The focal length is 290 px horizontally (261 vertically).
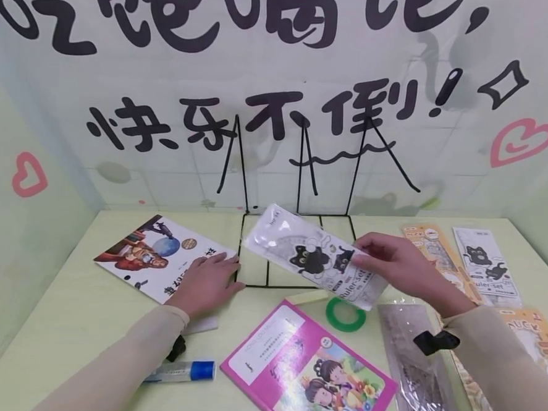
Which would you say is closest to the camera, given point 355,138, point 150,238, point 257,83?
point 257,83

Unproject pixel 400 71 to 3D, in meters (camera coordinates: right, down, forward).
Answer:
(0.190, -0.223, 0.433)

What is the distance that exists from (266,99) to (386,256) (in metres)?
0.323

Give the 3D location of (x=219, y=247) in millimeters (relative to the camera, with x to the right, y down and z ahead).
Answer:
(-115, 97, 603)

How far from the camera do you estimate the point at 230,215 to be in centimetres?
68.4

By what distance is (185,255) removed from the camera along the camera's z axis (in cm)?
58.4

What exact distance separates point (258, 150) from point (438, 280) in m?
0.375

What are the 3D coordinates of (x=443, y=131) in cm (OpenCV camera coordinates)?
(30.2, -14.5, 51.0)

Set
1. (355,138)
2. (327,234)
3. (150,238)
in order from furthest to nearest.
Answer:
(150,238)
(355,138)
(327,234)

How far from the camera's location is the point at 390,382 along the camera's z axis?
0.409 m

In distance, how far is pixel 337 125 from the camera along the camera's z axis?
49.6 cm

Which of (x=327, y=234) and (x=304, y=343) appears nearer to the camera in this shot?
(x=327, y=234)

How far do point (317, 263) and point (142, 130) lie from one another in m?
0.390

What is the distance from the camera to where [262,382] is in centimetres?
41.4

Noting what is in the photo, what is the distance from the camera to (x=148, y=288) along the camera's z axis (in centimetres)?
52.6

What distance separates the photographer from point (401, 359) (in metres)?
0.445

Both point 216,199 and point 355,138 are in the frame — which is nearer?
point 355,138

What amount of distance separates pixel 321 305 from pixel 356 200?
282mm

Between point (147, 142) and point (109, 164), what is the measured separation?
4.62 inches

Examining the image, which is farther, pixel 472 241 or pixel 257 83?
pixel 472 241

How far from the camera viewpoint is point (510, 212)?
64.0 centimetres

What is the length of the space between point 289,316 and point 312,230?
0.193 metres

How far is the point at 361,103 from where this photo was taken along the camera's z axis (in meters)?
0.462
